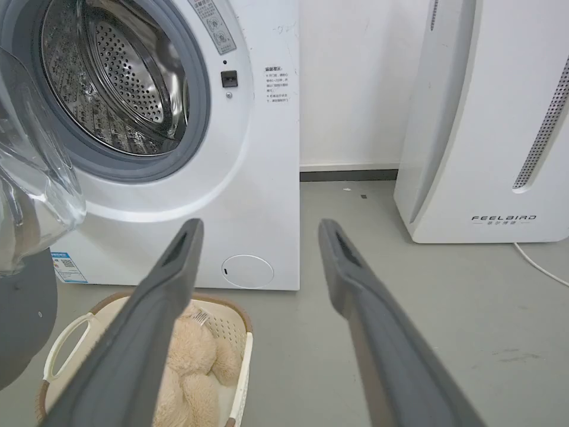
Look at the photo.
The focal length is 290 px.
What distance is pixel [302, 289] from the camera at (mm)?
About 707 mm.
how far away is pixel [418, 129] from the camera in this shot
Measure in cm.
About 72.3 cm.
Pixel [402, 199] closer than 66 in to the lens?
Yes.
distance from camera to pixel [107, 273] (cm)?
About 66.1 cm.
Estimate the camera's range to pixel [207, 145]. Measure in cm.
About 47.3 cm.
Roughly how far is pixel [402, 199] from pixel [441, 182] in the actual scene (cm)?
About 18.9 cm.
